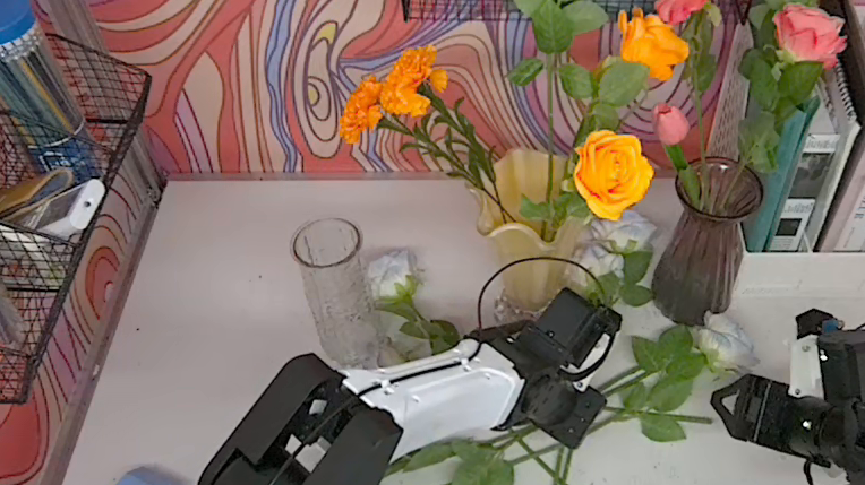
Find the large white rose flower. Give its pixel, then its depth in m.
(661, 364), 1.003 m
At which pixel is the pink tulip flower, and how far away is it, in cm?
(673, 126), 85.2 cm
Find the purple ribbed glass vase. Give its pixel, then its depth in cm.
(701, 263), 97.3 cm
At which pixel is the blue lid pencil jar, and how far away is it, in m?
(0, 34), 0.710 m
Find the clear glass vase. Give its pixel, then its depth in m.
(332, 265), 0.883 m
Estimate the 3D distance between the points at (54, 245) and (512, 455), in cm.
51.4
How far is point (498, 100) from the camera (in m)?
1.171
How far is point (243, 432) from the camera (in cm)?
54.2
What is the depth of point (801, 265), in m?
1.044
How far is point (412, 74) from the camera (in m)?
0.798
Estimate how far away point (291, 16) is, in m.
1.069
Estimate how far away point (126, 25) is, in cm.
106.5
